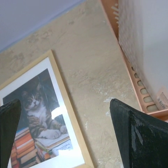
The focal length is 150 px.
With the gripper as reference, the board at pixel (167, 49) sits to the right.
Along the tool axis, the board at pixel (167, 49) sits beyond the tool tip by 10 cm.
